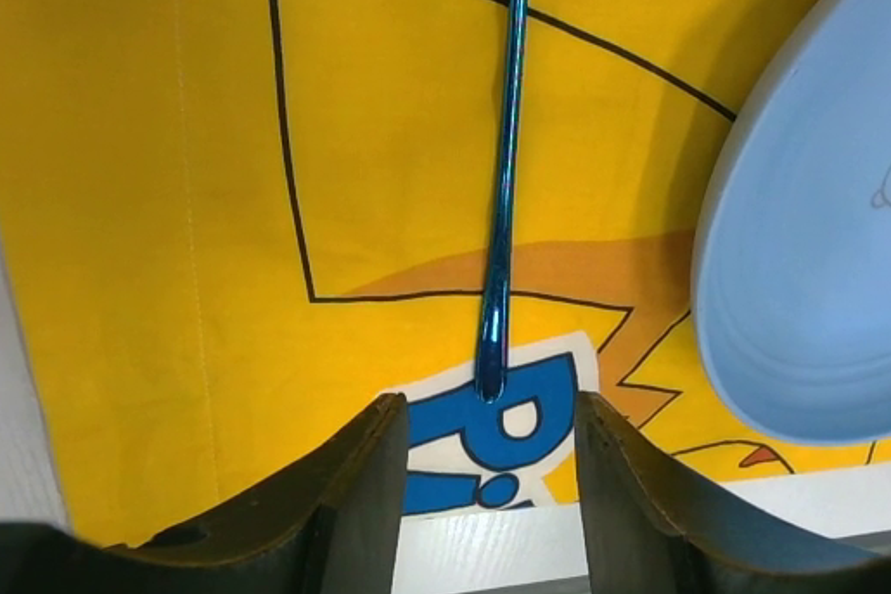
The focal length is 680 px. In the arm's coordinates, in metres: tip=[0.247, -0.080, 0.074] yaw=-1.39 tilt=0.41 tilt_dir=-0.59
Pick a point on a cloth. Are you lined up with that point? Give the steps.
Cloth: at (236, 104)
Going straight down, the gripper lands at: (431, 281)
Error right in the image ~ -0.044 m
Error up in the image ~ 0.056 m
Image right, in the arm's axes = (cos(yaw), sin(yaw)) = (cos(-1.39), sin(-1.39)) = (0.180, -0.984)
Image up, in the arm's axes = (-sin(yaw), cos(yaw)) = (0.984, 0.180)
Move = error right * image right + error up * image up = -0.044 * (0.180, -0.984) + 0.056 * (0.984, 0.180) = (0.047, 0.053) m
Goal = tip + move = (0.247, -0.080) + (0.047, 0.053) = (0.294, -0.027) m
Distance to move = sqrt(0.047**2 + 0.053**2) = 0.071 m
Lined up (within 0.02 m)? 0.071 >= 0.02, so no
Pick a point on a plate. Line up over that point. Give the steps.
Plate: at (862, 300)
Going straight down, the gripper lands at: (431, 281)
Error right in the image ~ 0.162 m
Error up in the image ~ -0.034 m
Image right, in the arm's axes = (cos(yaw), sin(yaw)) = (cos(-1.39), sin(-1.39)) = (0.180, -0.984)
Image up, in the arm's axes = (-sin(yaw), cos(yaw)) = (0.984, 0.180)
Move = error right * image right + error up * image up = 0.162 * (0.180, -0.984) + (-0.034) * (0.984, 0.180) = (-0.004, -0.166) m
Goal = tip + move = (0.247, -0.080) + (-0.004, -0.166) = (0.243, -0.246) m
Distance to move = sqrt((-0.004)**2 + (-0.166)**2) = 0.166 m
Lined up before moving (within 0.02 m)? 0.166 >= 0.02, so no
